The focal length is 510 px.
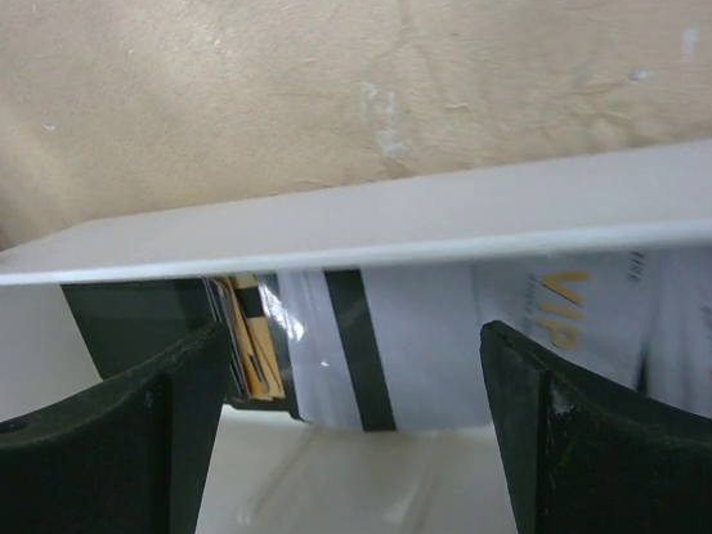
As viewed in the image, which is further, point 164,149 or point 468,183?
point 164,149

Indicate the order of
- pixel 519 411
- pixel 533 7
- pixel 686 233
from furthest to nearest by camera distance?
pixel 533 7, pixel 519 411, pixel 686 233

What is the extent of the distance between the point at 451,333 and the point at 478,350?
1.0 cm

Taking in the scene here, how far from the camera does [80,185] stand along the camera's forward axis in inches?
8.78

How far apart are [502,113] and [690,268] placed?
6.6cm

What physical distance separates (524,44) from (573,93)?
1.9 centimetres

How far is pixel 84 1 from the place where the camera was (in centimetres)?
18.9

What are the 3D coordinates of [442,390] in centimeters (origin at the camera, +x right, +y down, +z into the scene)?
(3.0, 4.3, 17.7)

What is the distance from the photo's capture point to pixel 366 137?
167 millimetres

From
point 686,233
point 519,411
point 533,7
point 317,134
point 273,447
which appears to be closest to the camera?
point 686,233

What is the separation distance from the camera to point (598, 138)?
0.465ft

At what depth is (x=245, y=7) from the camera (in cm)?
16.6

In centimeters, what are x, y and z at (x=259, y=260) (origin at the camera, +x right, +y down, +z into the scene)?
(-2.0, -0.1, 10.7)

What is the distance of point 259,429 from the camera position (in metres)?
0.210

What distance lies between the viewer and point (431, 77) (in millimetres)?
153

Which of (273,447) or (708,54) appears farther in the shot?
(273,447)

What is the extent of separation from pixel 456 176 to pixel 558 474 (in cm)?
9.0

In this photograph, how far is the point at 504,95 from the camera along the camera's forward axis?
5.78 inches

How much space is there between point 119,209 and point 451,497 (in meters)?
0.176

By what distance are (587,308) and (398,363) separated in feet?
0.216

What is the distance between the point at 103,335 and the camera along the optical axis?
227mm

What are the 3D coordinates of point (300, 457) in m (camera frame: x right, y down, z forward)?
(-0.021, 0.071, 0.188)

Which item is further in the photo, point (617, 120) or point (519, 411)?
point (617, 120)
